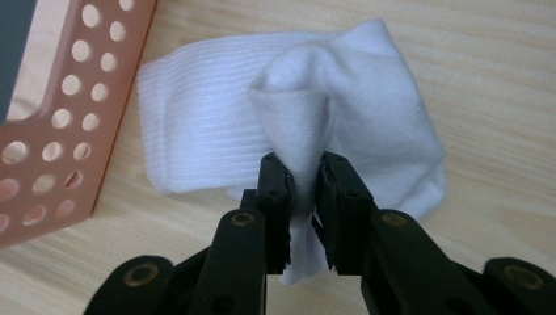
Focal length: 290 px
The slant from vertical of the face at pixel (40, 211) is 3°.
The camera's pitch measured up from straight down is 10°.
